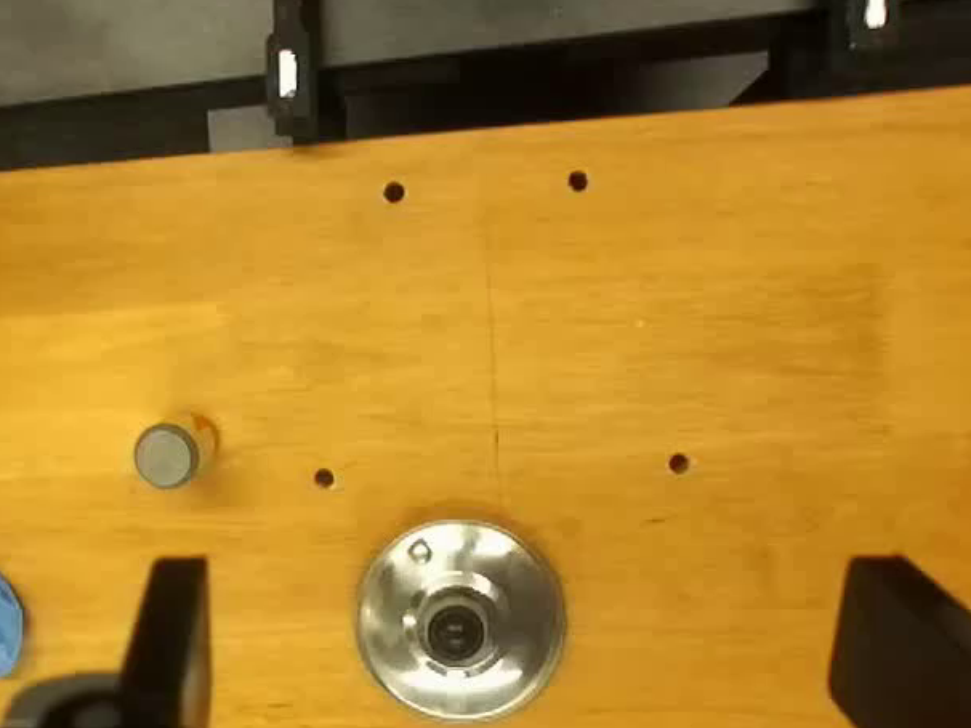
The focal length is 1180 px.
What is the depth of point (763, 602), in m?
0.526
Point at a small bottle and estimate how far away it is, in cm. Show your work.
Position in the image: (180, 441)
Edge pixels: (136, 469), (215, 434)
Span in pixels = sqrt((215 - 136)^2 + (469 - 434)^2) = 86 px
True span ≈ 3.9 cm
Depth = focal length * true span / span in pixels = 1180 * 3.9 / 86 = 53.5 cm
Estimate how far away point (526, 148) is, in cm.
51.4
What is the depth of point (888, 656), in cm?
15.0
